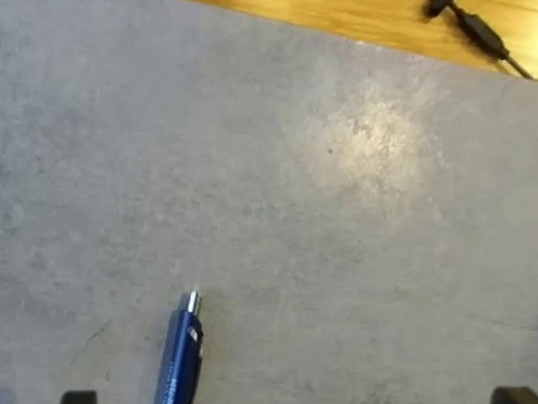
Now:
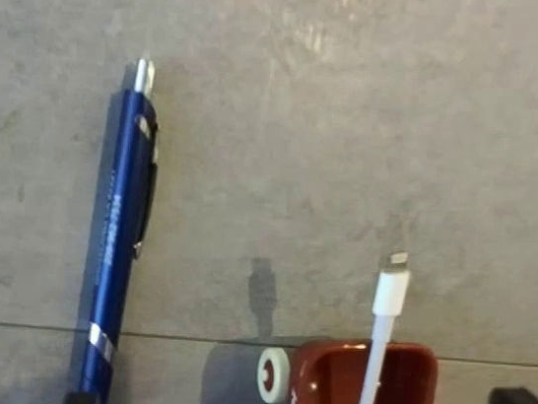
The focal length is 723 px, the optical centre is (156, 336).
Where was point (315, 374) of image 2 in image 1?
out of view
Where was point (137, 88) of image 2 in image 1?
[189, 309]
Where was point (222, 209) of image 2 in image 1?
[247, 387]
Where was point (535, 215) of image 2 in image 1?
[482, 395]
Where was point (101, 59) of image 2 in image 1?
[166, 289]
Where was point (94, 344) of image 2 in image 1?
out of view
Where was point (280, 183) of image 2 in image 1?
[288, 370]
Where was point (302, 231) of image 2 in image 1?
[305, 403]
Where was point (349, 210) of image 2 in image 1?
[339, 389]
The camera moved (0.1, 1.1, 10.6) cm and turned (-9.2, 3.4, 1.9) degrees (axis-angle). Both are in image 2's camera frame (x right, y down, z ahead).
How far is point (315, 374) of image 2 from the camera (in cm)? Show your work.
Match in image 1: out of view, so can't triangulate
Depth ≈ 24.9 cm
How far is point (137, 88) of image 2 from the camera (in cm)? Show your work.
Match in image 1: (189, 309)
Lens distortion: small
Corrected for the turn = (189, 309) rotated by (9.2, -3.4, -1.9) degrees = (143, 191)
Shift in y = 191 - 88 = 103 px
Pixels from centre = 191 - 336 = -145 px
Depth = (focal length * move down - pixels from centre * move ahead) / shift = (723 * 1.1 - (-145) * 10.6) / 103 = (795.3 - (-1537)) / 103 = 2332.3 / 103 = 22.6 cm
